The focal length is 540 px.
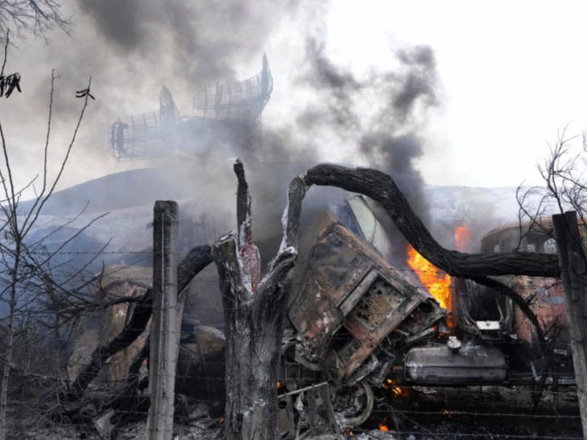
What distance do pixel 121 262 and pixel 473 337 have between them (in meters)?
8.32

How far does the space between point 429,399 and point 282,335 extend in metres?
4.72

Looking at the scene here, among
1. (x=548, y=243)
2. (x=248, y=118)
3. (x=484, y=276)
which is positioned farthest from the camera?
(x=248, y=118)

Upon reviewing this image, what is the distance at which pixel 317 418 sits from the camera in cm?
702

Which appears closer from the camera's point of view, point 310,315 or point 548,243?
point 310,315

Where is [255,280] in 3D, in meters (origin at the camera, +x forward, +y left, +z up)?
(5.71, 0.41, -0.64)

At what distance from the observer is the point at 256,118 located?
1974 cm

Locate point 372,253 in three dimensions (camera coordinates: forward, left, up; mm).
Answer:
(8376, -1219, -506)

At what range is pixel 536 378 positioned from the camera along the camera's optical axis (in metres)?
8.32

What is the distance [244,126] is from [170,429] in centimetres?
1614

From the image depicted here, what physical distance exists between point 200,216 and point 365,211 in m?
4.30

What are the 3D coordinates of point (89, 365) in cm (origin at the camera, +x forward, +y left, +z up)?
(718, 271, -193)

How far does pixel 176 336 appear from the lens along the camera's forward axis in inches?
176

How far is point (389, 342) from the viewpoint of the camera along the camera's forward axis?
313 inches

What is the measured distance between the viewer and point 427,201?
21288 mm

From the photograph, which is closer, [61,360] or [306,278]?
[61,360]

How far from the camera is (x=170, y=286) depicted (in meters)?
4.35

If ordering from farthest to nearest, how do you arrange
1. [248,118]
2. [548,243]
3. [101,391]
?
[248,118] > [548,243] > [101,391]

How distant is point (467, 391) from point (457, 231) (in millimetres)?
12731

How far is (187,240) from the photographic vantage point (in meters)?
13.5

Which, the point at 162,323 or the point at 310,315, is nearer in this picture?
the point at 162,323

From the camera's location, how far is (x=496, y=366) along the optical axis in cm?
836

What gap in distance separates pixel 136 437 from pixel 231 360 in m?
2.80
